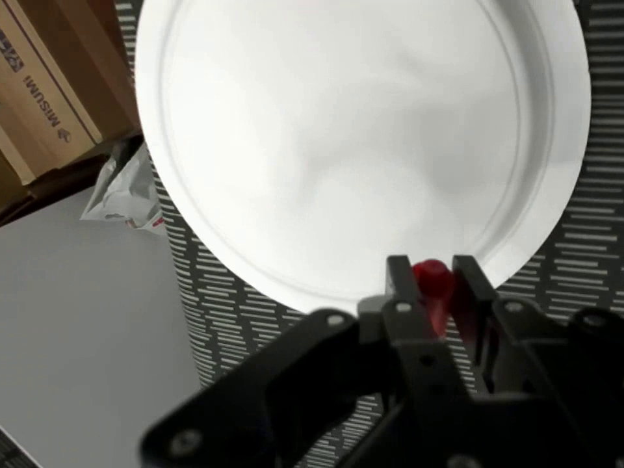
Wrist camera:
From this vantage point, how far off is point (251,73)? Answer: 10.8in
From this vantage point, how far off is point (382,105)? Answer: 10.1in
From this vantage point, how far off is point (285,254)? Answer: 12.5in
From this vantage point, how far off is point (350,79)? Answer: 10.1in
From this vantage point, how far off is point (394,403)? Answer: 4.0in
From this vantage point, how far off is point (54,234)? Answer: 35.1in
